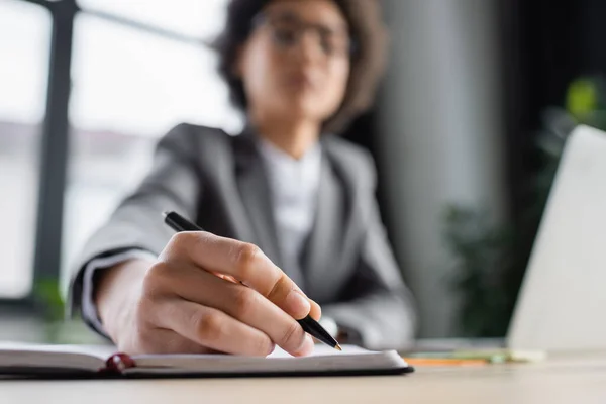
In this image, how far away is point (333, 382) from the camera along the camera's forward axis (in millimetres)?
410

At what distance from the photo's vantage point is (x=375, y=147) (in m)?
3.25

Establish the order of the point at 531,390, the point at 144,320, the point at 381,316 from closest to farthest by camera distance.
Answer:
the point at 531,390, the point at 144,320, the point at 381,316

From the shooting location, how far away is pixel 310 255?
1381 millimetres

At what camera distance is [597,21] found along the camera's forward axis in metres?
3.06

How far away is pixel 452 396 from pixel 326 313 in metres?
0.96

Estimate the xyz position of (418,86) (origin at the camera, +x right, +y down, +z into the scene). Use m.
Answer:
(0.54, -0.54, 3.28)

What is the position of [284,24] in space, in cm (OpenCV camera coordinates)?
(-4, -41, 160)

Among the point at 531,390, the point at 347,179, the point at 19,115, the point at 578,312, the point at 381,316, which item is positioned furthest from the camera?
the point at 19,115

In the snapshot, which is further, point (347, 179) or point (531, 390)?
point (347, 179)

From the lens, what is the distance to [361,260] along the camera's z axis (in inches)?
63.6

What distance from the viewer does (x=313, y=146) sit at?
1.72 m

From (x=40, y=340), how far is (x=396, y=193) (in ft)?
5.30

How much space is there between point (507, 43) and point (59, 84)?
204cm

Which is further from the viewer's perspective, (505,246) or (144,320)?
(505,246)

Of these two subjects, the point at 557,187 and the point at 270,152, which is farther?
the point at 270,152

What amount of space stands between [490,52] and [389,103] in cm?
54

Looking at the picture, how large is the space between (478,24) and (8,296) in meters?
2.36

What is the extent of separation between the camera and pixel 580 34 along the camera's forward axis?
315 centimetres

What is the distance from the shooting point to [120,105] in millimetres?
2674

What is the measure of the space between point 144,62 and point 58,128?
0.41 m

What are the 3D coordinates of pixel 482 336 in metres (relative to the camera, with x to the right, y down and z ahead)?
(0.70, 0.53, 2.74)

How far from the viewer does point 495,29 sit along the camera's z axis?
3.33m
